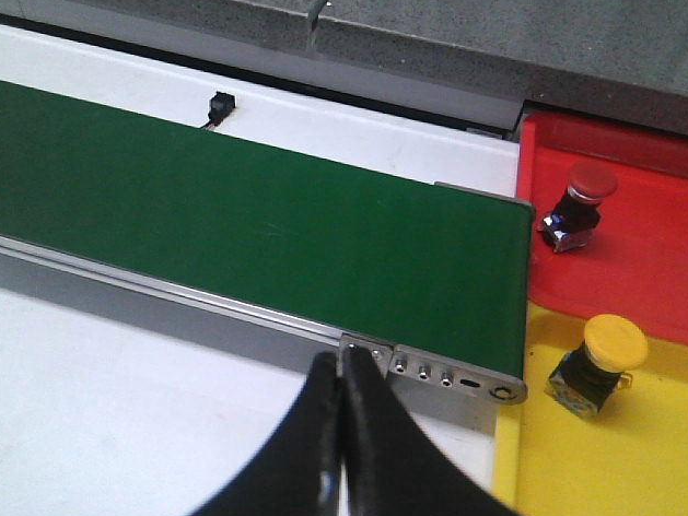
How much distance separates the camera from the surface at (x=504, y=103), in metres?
About 0.550 metres from the camera.
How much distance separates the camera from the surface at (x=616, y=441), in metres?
About 0.374 metres from the camera.
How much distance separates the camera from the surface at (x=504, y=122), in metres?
About 0.570 metres from the camera.
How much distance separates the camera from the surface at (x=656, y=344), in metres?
About 0.396 metres from the camera.
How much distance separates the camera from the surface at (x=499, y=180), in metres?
About 0.534 metres from the camera.
